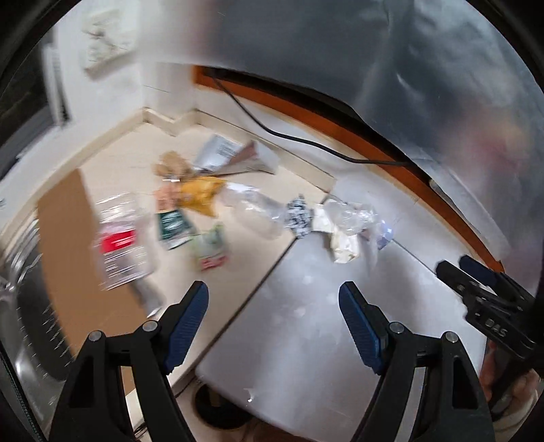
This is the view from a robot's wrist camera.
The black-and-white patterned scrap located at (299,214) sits 12.9 inches from the camera.
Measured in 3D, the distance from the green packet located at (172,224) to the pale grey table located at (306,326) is 9.2 inches.
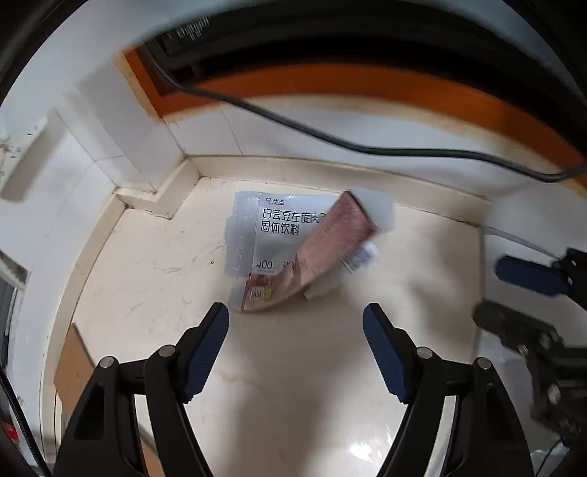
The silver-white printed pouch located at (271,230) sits 8.1 inches from the camera.
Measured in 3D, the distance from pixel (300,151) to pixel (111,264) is 12.2 inches.
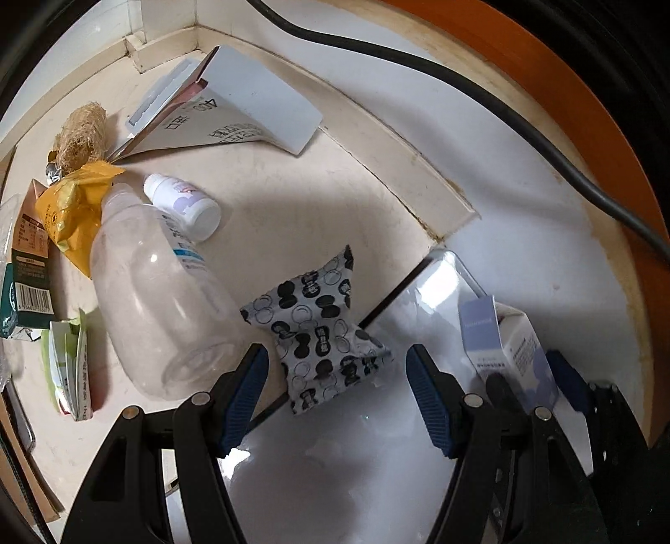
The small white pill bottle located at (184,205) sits 4.2 inches from the camera.
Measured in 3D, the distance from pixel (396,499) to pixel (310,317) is 5.0 inches.
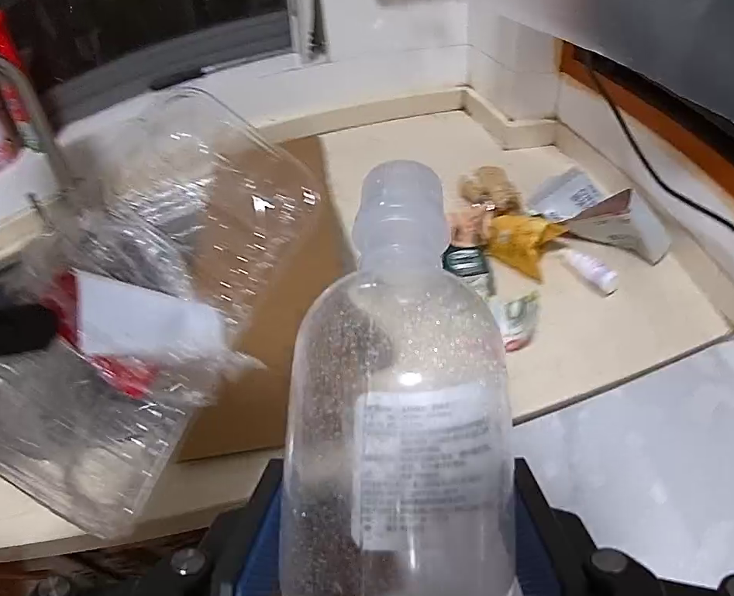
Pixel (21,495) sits 12.6 inches from the camera.
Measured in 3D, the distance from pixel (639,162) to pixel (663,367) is 10.0 inches.
